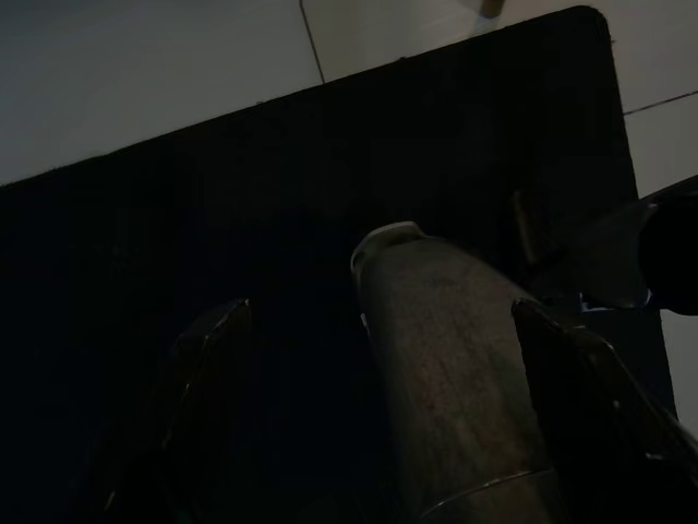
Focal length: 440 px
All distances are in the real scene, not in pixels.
the spot at [243, 163] ↔ the spot at [659, 143] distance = 552 mm.
the spot at [243, 163] z distance from camera = 550 mm.
distance between the spot at [551, 206] and the spot at [469, 486] = 571 mm.
depth separation the spot at [469, 486] to the spot at [196, 131] = 449 mm.
